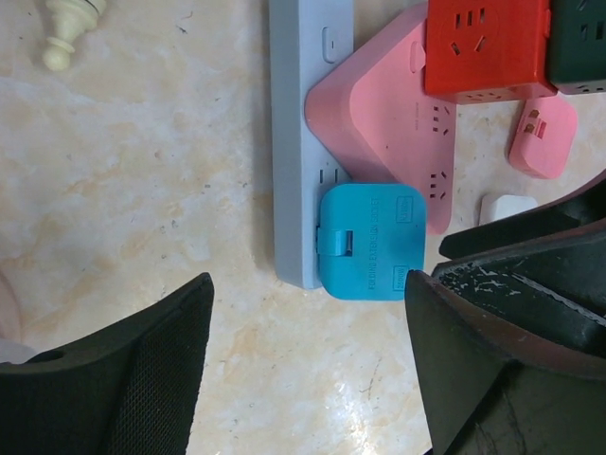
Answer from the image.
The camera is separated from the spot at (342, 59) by 22.9 cm.
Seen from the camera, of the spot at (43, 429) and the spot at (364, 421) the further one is the spot at (364, 421).
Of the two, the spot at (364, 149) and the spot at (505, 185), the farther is the spot at (505, 185).
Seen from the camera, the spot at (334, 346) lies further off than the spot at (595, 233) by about 13.6 cm.
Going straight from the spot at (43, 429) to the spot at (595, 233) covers 18.1 cm.
